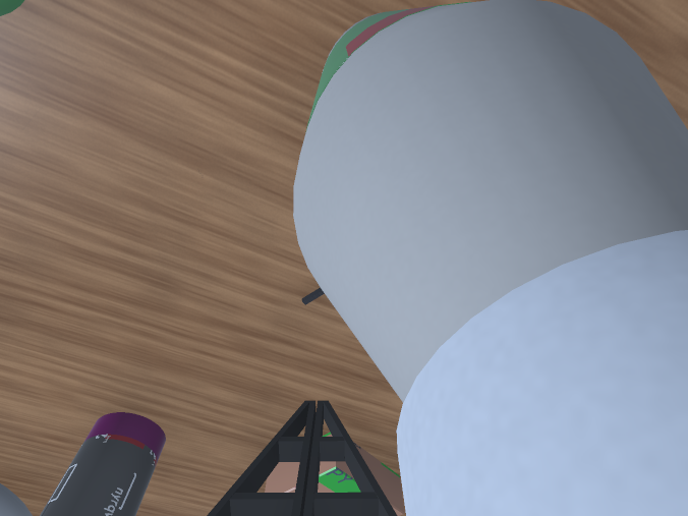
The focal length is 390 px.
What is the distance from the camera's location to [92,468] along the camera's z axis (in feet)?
0.686

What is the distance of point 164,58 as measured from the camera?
0.461 feet

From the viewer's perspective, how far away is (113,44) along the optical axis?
0.453ft

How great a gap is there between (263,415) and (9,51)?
0.211 meters

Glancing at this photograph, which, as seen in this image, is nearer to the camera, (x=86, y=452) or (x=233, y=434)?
(x=86, y=452)

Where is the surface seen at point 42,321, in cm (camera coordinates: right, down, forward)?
(-15.5, 3.2, 20.2)

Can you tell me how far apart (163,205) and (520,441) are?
7.03 inches

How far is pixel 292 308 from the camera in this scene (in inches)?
7.87

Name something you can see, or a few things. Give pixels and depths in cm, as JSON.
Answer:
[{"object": "bottle", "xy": [488, 207], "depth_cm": 2.7}]

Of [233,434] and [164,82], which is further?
[233,434]

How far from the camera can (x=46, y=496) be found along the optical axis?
0.941 feet

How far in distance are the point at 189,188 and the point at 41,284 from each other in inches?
3.73

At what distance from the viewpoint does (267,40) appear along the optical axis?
0.138 metres

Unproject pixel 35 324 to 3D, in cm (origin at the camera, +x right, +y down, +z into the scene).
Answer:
(-16.0, 3.4, 20.3)

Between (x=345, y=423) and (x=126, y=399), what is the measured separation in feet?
0.435

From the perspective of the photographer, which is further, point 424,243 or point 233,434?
point 233,434

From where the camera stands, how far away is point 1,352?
0.213 metres

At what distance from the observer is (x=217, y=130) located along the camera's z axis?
15.4cm
